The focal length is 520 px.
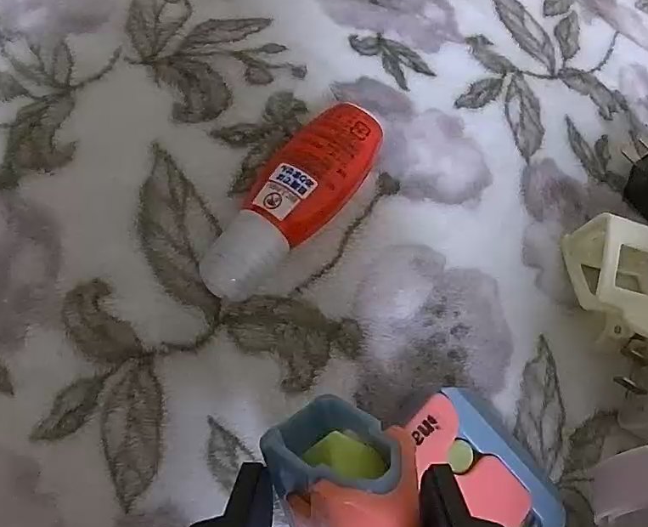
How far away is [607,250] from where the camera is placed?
0.561ft

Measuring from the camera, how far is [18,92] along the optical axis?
0.16 metres

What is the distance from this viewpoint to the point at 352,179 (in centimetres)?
16.3

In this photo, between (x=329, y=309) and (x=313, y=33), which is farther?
(x=313, y=33)

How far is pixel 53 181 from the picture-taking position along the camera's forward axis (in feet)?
0.52

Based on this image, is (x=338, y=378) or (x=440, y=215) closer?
(x=338, y=378)

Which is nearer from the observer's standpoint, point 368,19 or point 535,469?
point 535,469

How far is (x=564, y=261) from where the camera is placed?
197 mm

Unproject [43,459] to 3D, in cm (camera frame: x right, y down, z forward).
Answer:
(-8.6, 5.6, 13.3)

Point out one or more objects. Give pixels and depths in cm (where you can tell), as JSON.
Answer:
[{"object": "clear cap", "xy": [243, 256]}, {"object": "floral fleece cloth", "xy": [4, 187], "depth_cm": 15.3}, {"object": "lime-green insert", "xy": [346, 454], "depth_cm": 10.3}]

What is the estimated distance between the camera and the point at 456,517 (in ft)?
0.28

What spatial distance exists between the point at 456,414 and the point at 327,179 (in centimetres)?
8.1

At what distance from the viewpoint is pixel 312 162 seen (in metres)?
0.16

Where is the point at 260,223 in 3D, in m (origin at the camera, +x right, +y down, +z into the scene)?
(-0.019, -0.012, 0.152)

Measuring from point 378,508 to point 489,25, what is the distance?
0.22m

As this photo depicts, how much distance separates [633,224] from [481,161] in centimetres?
6.5

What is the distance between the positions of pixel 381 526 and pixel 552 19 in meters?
0.26

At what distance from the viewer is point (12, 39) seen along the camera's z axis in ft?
0.55
